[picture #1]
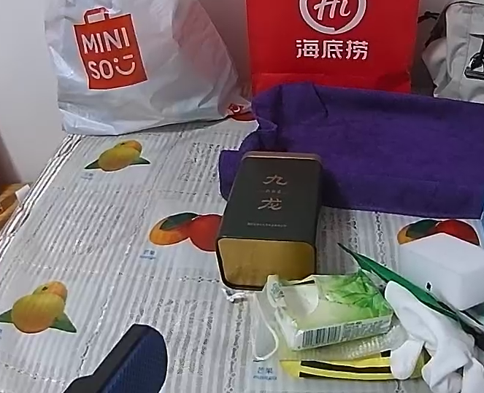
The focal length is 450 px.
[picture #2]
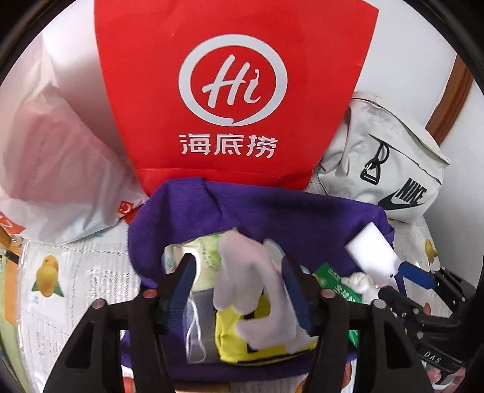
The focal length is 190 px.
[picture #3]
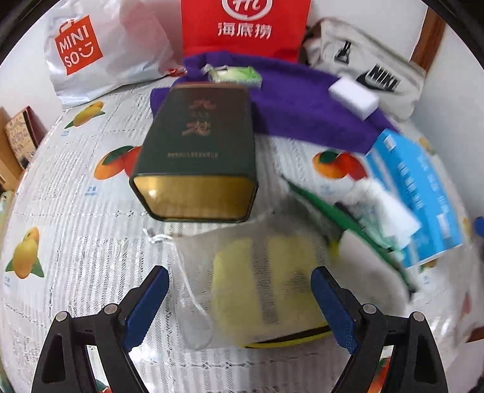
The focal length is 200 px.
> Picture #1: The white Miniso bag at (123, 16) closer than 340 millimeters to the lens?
No.
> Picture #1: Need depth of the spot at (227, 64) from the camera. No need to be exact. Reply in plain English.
I'd estimate 605 millimeters.
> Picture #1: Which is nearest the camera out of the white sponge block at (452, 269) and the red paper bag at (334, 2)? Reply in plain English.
The white sponge block.
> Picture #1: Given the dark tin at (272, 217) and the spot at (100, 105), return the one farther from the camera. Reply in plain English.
It's the spot at (100, 105).
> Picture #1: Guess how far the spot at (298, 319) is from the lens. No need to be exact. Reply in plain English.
281 millimeters, roughly.
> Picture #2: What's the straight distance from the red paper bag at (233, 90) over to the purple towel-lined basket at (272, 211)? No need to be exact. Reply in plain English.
About 156 millimeters, straight-line.
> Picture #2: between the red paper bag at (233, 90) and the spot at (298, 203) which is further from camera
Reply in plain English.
The spot at (298, 203) is more distant.
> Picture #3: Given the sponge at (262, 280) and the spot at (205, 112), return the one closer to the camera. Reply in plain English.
That would be the sponge at (262, 280).
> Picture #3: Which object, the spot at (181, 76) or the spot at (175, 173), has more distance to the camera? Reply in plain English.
That would be the spot at (181, 76).
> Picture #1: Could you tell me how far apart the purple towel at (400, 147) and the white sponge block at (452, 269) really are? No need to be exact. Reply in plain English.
270 millimeters
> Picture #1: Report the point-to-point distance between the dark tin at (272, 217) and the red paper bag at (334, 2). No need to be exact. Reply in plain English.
roughly 326 millimeters
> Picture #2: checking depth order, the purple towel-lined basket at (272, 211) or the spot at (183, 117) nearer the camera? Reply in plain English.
The spot at (183, 117), it seems.
